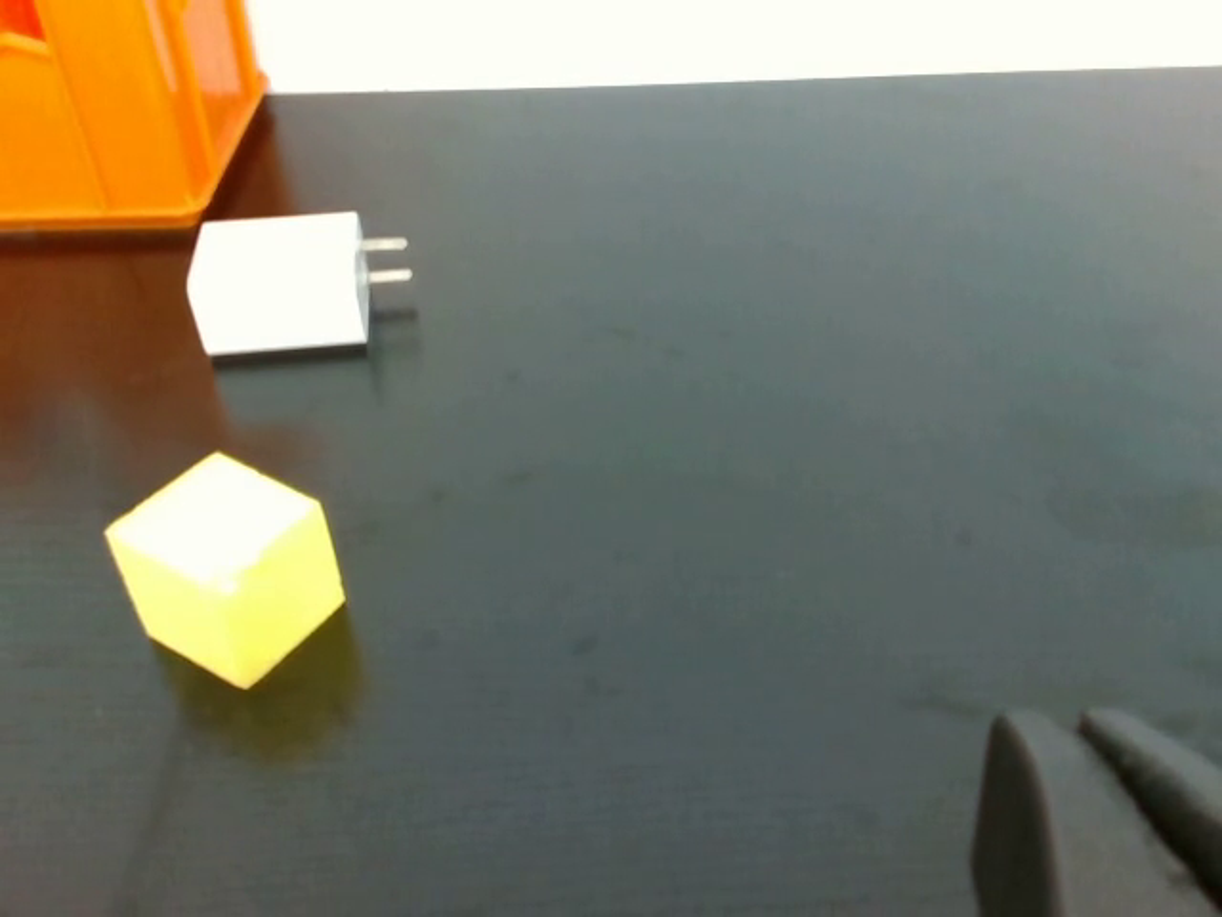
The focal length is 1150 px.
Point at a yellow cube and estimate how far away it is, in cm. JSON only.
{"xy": [226, 554], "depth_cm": 26.6}
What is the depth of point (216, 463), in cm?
29.0
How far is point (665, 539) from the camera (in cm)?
32.0
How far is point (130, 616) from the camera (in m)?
0.301
